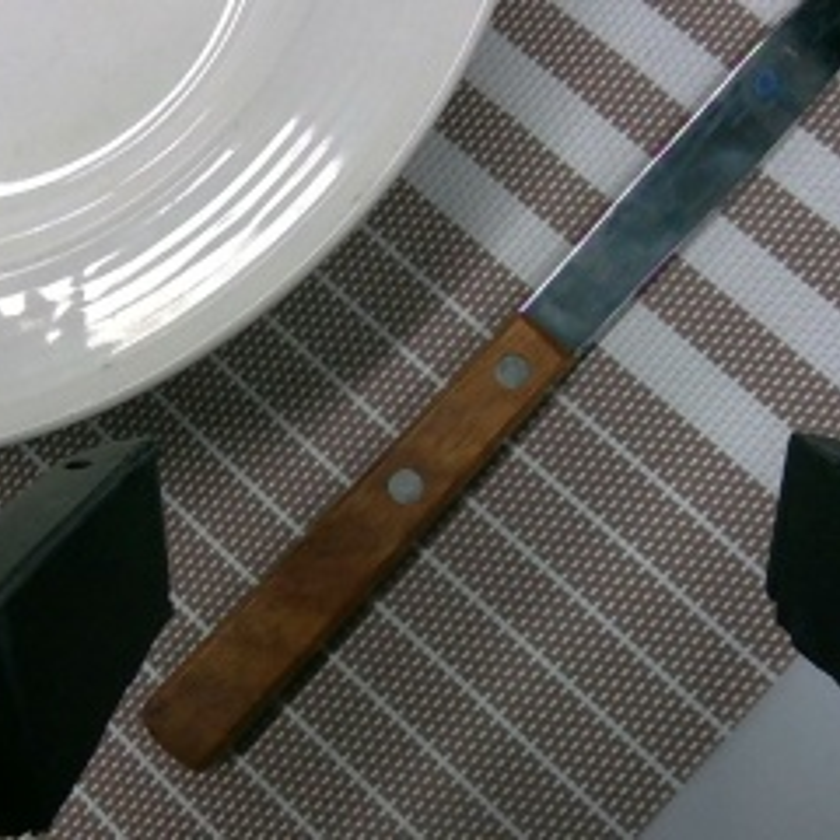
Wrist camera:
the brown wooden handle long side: 0.10 metres
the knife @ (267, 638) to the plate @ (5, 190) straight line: 0.10 metres
